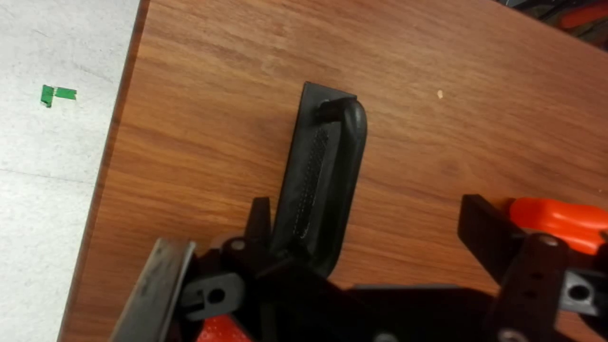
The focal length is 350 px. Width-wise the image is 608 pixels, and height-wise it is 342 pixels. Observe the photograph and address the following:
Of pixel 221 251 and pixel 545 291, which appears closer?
pixel 545 291

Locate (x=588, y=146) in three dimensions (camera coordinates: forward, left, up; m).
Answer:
(0.272, -0.222, 0.019)

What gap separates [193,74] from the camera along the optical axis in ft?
0.64

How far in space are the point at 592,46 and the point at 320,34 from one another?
0.703 ft

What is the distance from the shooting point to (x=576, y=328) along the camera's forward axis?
0.29 m

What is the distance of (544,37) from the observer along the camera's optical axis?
0.25 metres

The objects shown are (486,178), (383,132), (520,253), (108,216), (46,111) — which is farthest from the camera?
(46,111)

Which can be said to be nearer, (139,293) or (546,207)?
(139,293)

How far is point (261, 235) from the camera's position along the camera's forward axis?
0.12m

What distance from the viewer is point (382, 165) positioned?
0.23 meters

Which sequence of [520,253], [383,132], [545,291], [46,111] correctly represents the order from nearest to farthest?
[545,291] → [520,253] → [383,132] → [46,111]

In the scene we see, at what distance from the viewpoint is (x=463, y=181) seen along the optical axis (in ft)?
0.81

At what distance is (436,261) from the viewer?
0.25m

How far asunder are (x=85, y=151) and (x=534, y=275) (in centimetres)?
96.1

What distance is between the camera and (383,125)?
22.7cm

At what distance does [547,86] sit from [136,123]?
28.0cm

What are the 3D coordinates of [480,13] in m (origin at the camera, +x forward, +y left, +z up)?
(0.236, -0.120, 0.107)

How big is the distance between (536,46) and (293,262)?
256 mm

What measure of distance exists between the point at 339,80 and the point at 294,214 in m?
0.09

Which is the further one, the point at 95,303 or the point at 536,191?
the point at 536,191

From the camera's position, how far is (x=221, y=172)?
203 mm

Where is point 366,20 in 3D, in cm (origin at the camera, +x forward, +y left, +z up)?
(21.6, -3.9, 9.4)

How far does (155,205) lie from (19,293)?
0.90m
